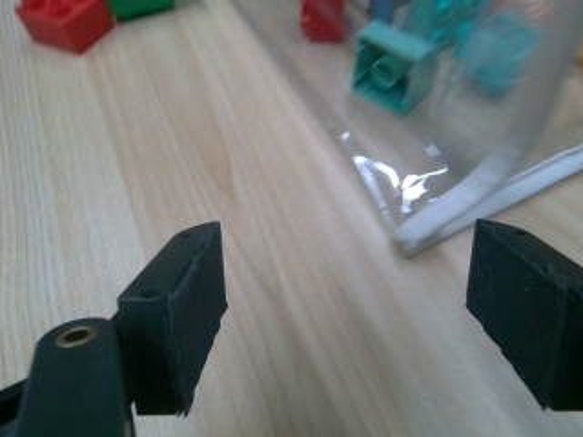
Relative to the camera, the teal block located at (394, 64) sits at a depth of 17.5 cm.
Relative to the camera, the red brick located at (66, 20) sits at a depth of 20.5 cm.
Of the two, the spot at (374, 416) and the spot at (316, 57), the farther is the spot at (316, 57).
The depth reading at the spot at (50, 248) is 15.4 cm.
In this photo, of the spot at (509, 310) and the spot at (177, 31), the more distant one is the spot at (177, 31).
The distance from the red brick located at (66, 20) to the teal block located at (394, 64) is 16.5 cm.
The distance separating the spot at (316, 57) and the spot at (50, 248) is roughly 15.7 cm.
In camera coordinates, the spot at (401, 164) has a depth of 17.3 cm.
